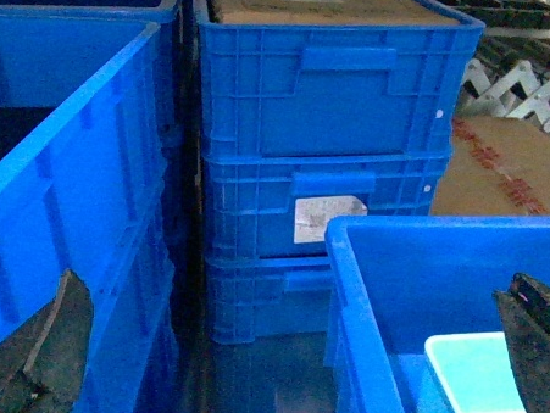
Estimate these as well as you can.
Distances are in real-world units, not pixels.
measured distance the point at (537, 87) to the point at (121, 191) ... 71.1 centimetres.
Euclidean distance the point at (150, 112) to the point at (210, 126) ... 8.5 centimetres.
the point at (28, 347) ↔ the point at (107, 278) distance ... 34.1 centimetres.
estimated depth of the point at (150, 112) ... 49.8 centimetres.
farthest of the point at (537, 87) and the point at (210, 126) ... The point at (537, 87).
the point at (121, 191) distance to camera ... 43.2 centimetres.
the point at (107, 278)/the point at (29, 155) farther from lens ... The point at (107, 278).
